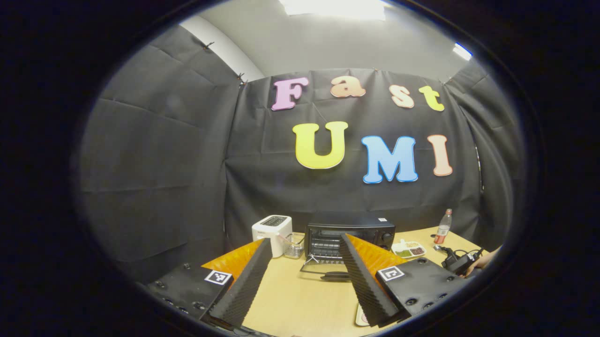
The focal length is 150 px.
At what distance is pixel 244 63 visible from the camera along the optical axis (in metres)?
1.771

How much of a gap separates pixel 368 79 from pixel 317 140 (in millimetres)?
775

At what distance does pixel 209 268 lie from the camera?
0.069 meters

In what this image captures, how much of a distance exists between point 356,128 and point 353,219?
0.637 meters

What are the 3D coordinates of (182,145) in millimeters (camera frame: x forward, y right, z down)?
(654, -681, -174)

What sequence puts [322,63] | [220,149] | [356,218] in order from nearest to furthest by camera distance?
[356,218], [220,149], [322,63]

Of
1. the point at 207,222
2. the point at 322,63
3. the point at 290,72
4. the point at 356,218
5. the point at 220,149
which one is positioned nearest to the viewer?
the point at 356,218

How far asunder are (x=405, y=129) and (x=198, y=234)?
1.554 m

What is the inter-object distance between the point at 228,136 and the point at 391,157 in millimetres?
1188

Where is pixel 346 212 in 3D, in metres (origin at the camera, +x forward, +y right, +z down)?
(0.758, 0.250, 0.248)

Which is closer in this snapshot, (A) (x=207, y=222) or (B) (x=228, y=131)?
(A) (x=207, y=222)

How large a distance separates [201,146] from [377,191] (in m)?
1.142

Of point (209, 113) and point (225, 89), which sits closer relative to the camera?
point (209, 113)

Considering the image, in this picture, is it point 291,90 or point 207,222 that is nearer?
point 207,222

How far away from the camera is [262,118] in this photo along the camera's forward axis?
41.60 inches

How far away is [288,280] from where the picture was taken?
0.418m

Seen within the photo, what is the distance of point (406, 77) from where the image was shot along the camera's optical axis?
31.98 inches

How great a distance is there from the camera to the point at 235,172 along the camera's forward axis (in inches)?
40.17

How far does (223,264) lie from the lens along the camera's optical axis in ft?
0.267

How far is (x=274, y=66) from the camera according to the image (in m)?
2.114

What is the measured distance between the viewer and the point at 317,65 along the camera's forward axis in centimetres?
199.1

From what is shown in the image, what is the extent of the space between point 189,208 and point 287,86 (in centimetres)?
125.1

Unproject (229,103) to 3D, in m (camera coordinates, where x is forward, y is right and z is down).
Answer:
(1.054, -0.601, -0.666)
